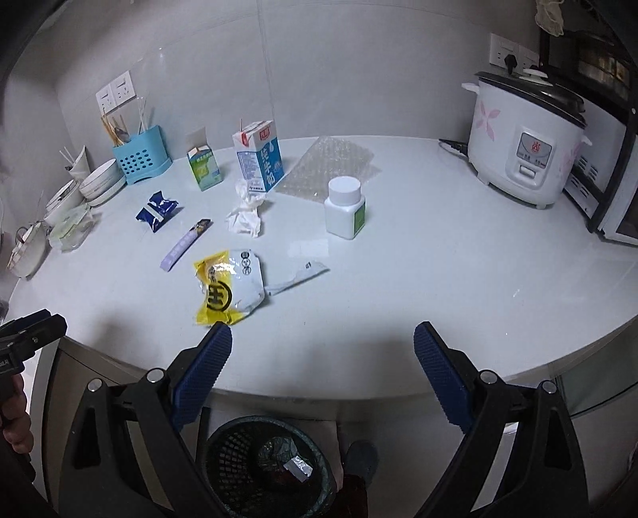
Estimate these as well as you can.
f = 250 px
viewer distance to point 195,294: 27 cm
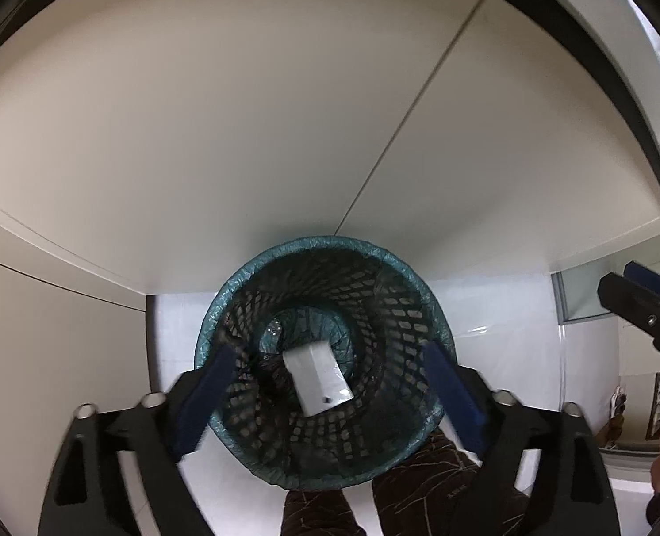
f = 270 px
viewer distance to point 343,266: 33 cm
